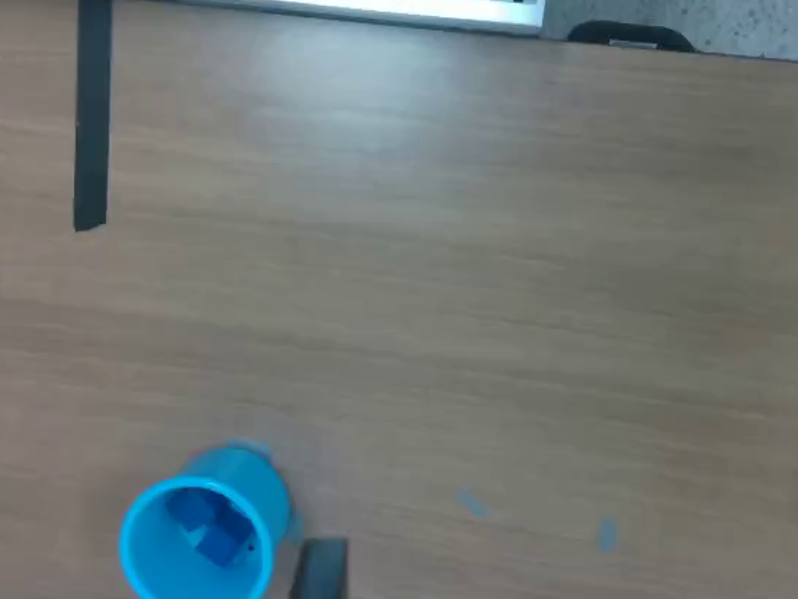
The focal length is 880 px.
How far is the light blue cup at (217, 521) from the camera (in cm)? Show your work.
Physical size ≈ 10.7 cm
Edges: (124, 521), (289, 521)
Size in pixels = 289 − 124 = 165 px
Depth = focal length × physical size ÷ size in pixels = 880 × 10.7 ÷ 165 = 57.1 cm
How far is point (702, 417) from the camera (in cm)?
58.3
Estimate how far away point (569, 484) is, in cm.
60.1
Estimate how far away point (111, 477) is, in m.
0.641
